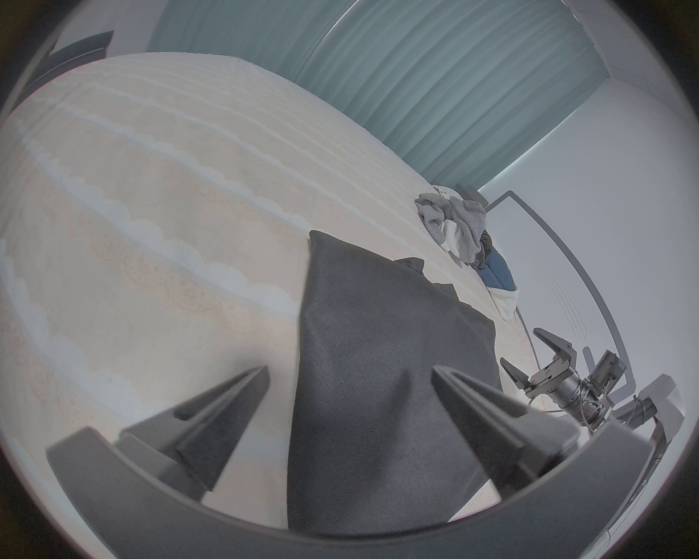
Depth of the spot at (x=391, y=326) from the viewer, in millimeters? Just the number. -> 142
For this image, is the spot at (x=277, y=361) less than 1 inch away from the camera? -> No
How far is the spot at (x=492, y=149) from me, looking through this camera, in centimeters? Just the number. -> 111.4
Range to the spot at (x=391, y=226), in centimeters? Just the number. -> 27.1
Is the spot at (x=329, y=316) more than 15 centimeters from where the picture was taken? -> No
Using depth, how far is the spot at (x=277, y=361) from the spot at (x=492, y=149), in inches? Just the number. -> 76.5
